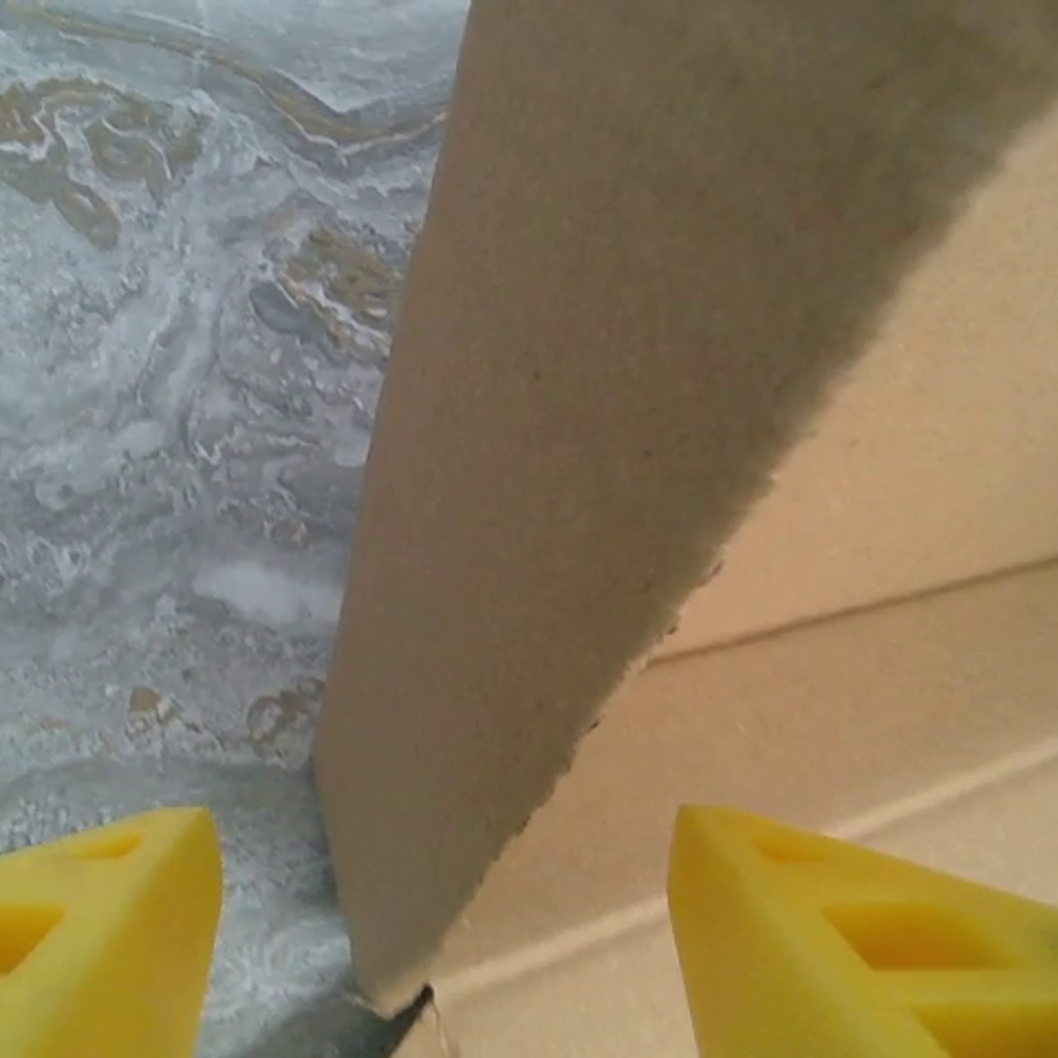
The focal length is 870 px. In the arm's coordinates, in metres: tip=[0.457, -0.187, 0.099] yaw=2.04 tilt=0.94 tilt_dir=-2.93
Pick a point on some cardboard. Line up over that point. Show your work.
Cardboard: at (761, 364)
Where the gripper would land: (306, 892)
Error right in the image ~ 0.001 m
Error up in the image ~ 0.024 m
Image right, in the arm's axes = (cos(yaw), sin(yaw)) = (cos(2.04), sin(2.04)) = (-0.452, 0.892)
Image up, in the arm's axes = (-sin(yaw), cos(yaw)) = (-0.892, -0.452)
Move = error right * image right + error up * image up = 0.001 * (-0.452, 0.892) + 0.024 * (-0.892, -0.452) = (-0.022, -0.010) m
New position = tip + move = (0.457, -0.187) + (-0.022, -0.010) = (0.435, -0.197) m
Distance to move = sqrt((-0.022)**2 + (-0.010)**2) = 0.024 m
Lined up before the move (within 0.02 m)? 0.024 >= 0.02, so no
